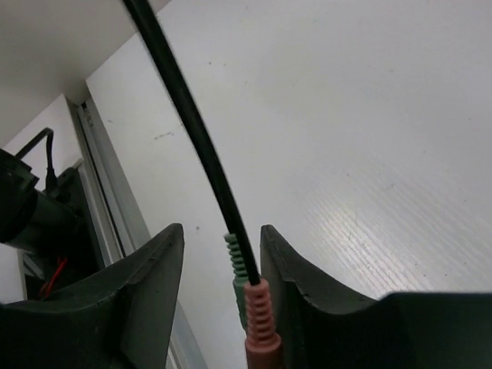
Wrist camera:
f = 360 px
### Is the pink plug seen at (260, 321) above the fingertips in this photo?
no

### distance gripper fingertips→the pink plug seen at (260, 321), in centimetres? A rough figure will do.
roughly 7 centimeters

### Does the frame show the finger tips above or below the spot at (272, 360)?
above

